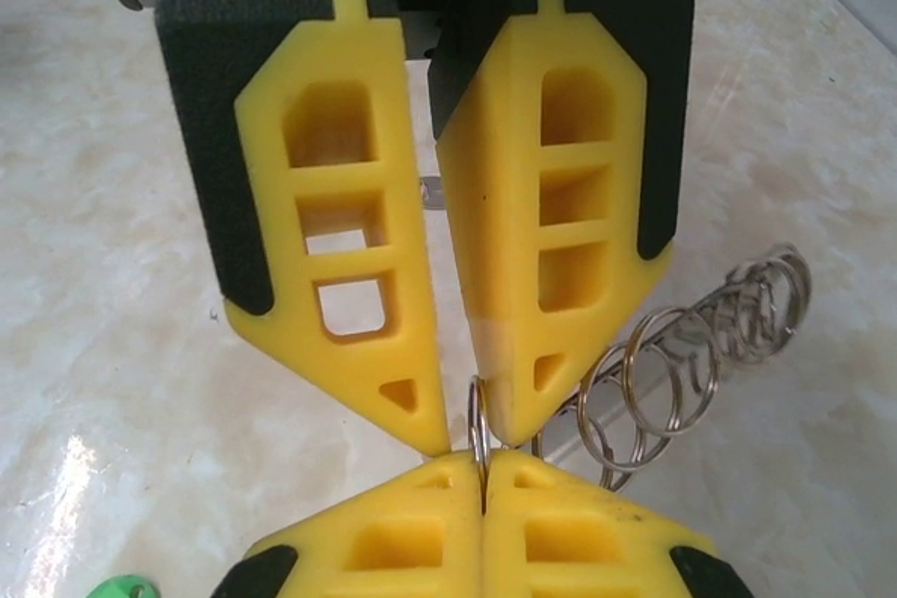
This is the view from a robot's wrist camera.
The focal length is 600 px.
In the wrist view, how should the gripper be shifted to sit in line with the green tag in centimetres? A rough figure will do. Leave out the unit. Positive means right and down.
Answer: (-12, 11)
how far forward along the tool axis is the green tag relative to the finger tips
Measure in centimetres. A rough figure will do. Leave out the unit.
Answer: 6
